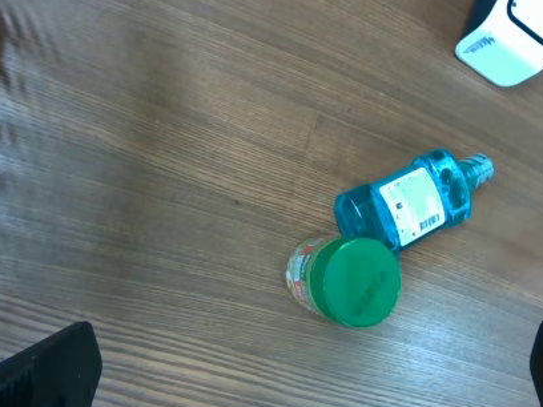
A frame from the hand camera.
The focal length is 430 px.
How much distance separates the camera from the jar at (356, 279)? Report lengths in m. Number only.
0.310

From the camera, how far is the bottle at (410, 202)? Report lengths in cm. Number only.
38.5

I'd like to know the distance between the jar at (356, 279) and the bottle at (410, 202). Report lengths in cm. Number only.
11.5

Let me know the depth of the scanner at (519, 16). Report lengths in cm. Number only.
39.8

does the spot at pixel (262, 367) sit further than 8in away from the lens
yes

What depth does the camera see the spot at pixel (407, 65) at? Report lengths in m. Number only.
0.436

